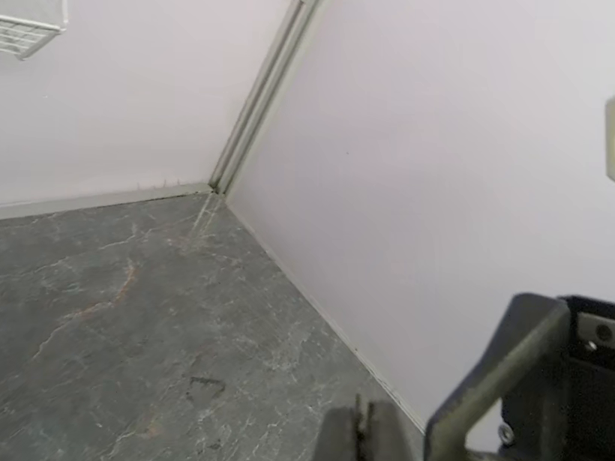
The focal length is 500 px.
From where this photo was taken, how far away is the surface at x=614, y=70 (inches)? A rough figure will do. Return JSON.
Answer: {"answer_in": 22}
what's the real distance the surface at x=271, y=249 to the surface at x=509, y=154
(in inches) A rough figure will do. Return JSON.
Answer: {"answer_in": 17}
What's the distance to the surface at x=2, y=417 from the camera position (inches)? A rough figure will do. Return JSON.
Answer: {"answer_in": 19}
Find the real distance, not the image one, between the surface at x=57, y=399 and the surface at x=2, y=417. (in inches) A rough figure will do. Return JSON.
Answer: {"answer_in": 2}
What's the camera depth reading for the surface at x=57, y=399 (inches)? A rough figure will do. Return JSON.
Answer: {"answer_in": 21}
please estimate depth for the surface at x=369, y=127
(in inches) A rough figure will do. Return JSON.
Answer: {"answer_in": 30}
What's the depth to the surface at x=509, y=154 (inches)? A rough figure will do. Return JSON.
Answer: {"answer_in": 25}
I want the depth gap: how far behind the surface at x=567, y=238 is the surface at x=271, y=249 (inches)? A rough figure will do. Return JSON.
Answer: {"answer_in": 11}
